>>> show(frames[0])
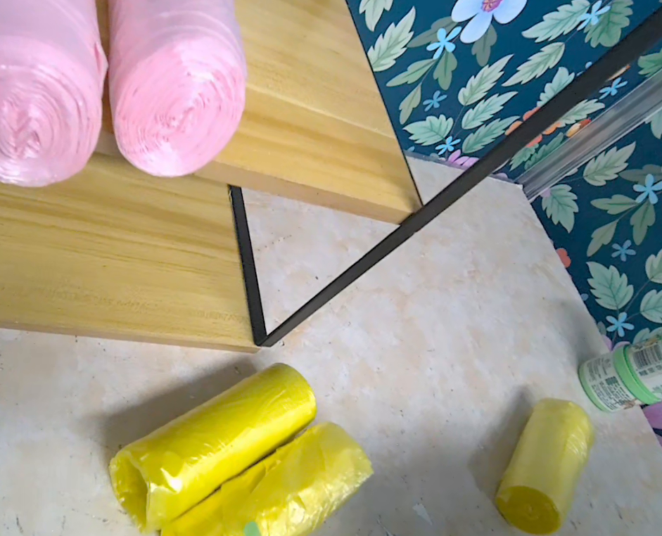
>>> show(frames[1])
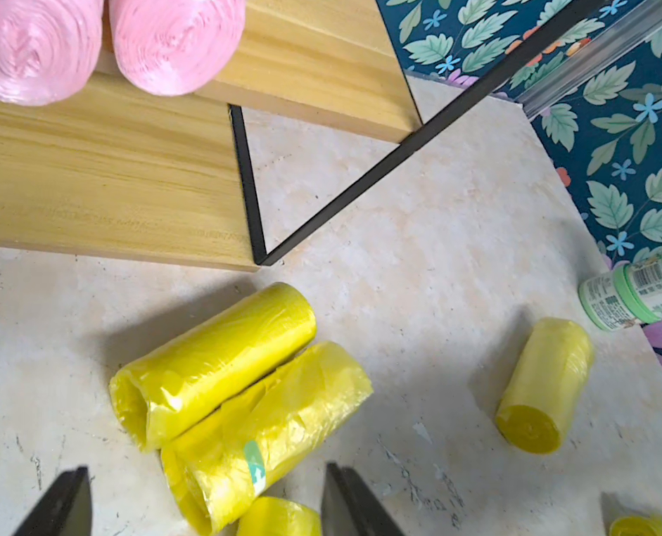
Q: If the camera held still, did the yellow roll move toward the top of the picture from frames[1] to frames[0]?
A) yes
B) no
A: B) no
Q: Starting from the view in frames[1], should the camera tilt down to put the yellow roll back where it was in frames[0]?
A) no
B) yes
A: A) no
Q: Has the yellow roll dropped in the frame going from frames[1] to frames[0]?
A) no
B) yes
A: B) yes
